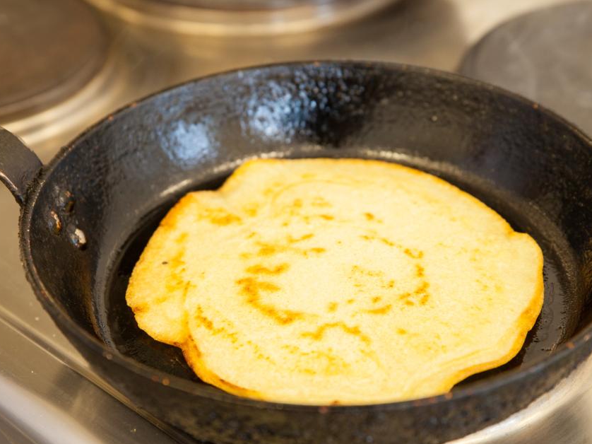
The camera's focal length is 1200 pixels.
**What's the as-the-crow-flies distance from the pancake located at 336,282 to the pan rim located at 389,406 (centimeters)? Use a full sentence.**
The segment joining the pancake located at 336,282 and the pan rim located at 389,406 has a length of 13 cm.

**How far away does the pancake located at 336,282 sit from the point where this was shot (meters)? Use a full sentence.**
The pancake located at 336,282 has a depth from the camera of 0.53 m.

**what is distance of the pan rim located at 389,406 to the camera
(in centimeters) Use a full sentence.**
From where the picture was taken, the pan rim located at 389,406 is about 41 cm away.

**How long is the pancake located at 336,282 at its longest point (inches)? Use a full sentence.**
Based on the photo, the length of the pancake located at 336,282 is estimated at 7 in.

